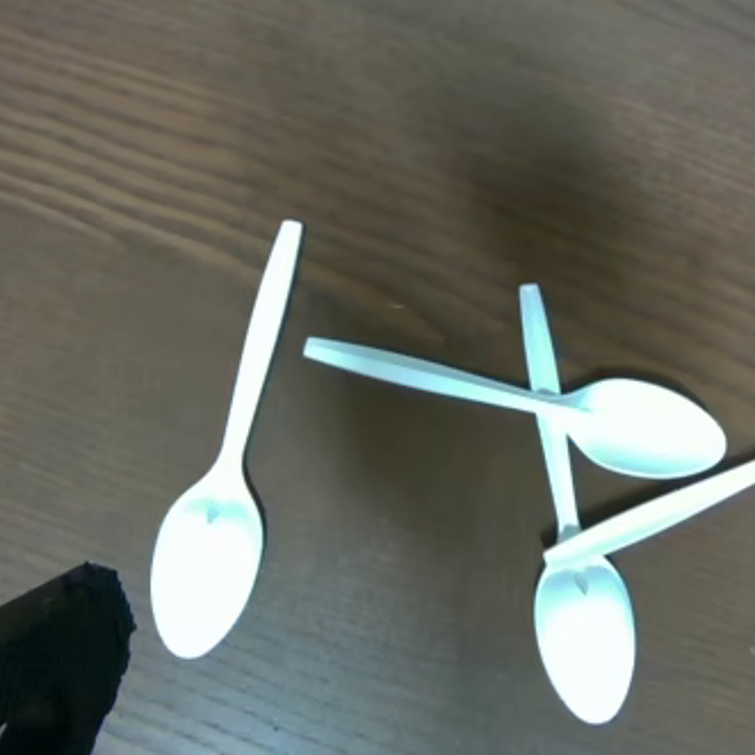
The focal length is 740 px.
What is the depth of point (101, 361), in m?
0.286
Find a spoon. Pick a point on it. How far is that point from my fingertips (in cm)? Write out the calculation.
Where the fingertips would meet: at (459, 608), depth: about 9.5 cm
Spoon: at (210, 537), depth: about 26.5 cm
Forward = object depth - fingertip depth = 26.5 - 9.5 = 17.0 cm
Right of the fingertips: about -9.1 cm
Down from the fingertips: about 3.5 cm
Distance = sqrt(forward^2 + right^2 + down^2) = sqrt(17.0^2 + (-9.1)^2 + 3.5^2) = 19.6 cm
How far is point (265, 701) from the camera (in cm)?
25.9
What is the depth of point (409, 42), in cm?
34.3
